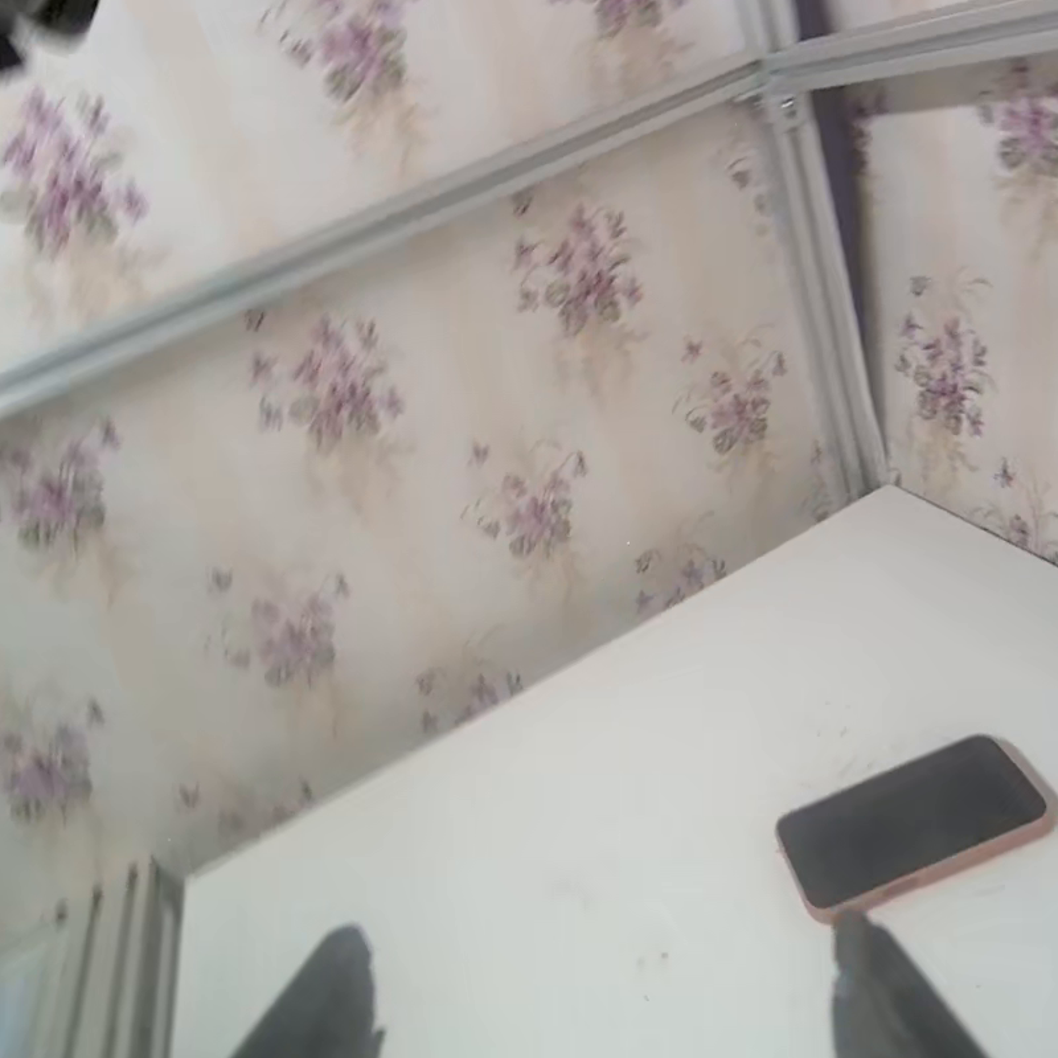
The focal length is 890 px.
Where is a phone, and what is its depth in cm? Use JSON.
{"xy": [960, 806], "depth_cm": 52.7}
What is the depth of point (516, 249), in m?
0.754
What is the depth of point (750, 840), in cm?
57.3
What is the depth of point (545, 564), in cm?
84.0
